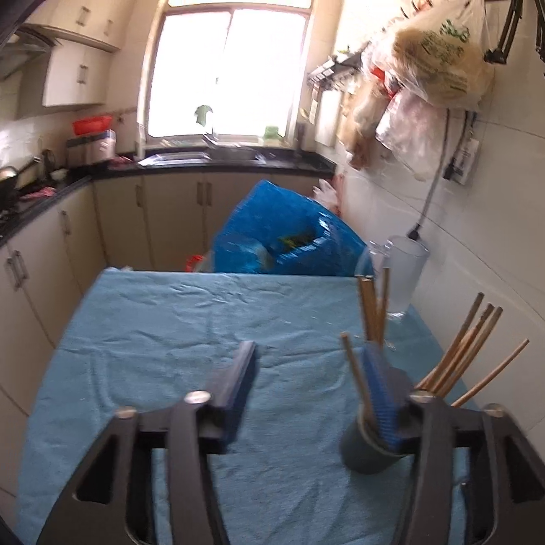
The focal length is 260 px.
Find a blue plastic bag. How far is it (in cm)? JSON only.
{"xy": [276, 231], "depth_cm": 79.3}
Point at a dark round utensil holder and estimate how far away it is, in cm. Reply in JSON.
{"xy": [365, 455], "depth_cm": 21.1}
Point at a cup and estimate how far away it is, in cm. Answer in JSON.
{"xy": [402, 254], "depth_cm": 42.6}
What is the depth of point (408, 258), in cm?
42.4
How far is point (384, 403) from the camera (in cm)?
7.7
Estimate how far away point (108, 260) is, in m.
1.315
